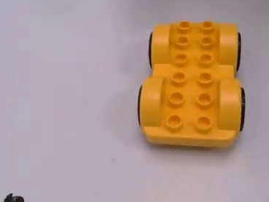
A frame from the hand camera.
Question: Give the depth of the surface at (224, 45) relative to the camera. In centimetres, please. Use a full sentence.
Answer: In camera coordinates, the surface at (224, 45) has a depth of 17.2 centimetres.

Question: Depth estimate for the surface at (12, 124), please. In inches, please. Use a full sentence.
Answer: Measured from the camera, the surface at (12, 124) is 8.0 inches away.

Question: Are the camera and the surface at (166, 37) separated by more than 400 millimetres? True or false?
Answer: false

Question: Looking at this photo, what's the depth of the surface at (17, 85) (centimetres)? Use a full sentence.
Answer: The camera is separated from the surface at (17, 85) by 22.4 centimetres.

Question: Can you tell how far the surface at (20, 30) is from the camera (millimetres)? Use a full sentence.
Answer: The camera is separated from the surface at (20, 30) by 263 millimetres.

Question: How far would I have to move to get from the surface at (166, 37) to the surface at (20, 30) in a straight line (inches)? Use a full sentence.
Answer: As the crow flies, the surface at (166, 37) to the surface at (20, 30) is 5.8 inches.

